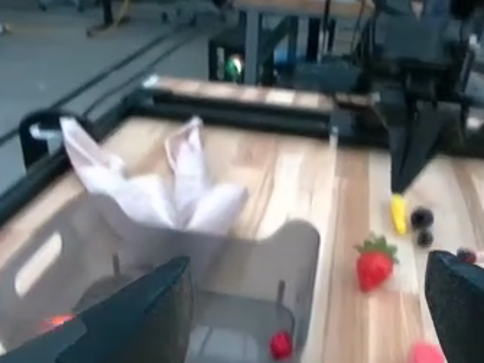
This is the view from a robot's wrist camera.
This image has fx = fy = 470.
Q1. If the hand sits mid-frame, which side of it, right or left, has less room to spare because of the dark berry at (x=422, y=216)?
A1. Right.

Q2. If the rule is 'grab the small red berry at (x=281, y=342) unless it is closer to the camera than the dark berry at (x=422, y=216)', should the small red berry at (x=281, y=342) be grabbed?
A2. No.

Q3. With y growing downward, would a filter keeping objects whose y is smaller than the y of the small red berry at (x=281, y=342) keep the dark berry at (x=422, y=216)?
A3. Yes.

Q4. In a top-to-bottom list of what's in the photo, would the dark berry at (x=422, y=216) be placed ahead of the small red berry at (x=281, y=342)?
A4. Yes.

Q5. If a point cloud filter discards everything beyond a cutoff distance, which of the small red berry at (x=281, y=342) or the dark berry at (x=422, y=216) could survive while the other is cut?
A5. The small red berry.

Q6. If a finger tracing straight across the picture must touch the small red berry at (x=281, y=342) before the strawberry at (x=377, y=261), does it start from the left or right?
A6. Left.

